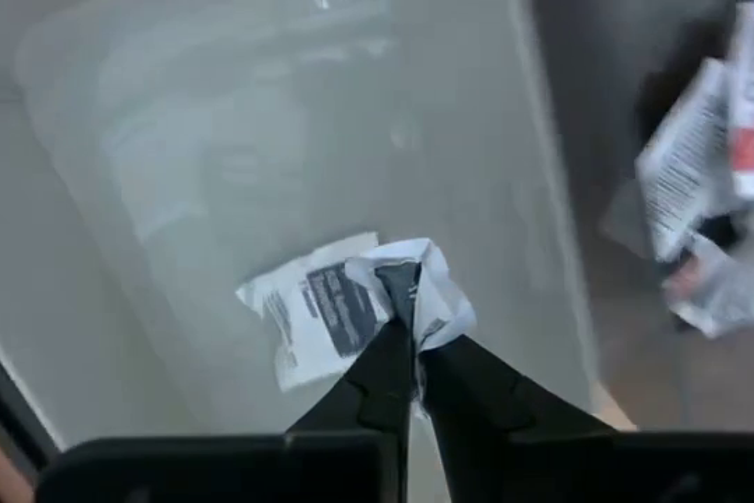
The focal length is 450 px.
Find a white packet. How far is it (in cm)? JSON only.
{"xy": [679, 159], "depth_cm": 15.1}
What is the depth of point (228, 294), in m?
0.168
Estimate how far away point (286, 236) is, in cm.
16.2
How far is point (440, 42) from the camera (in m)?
0.149
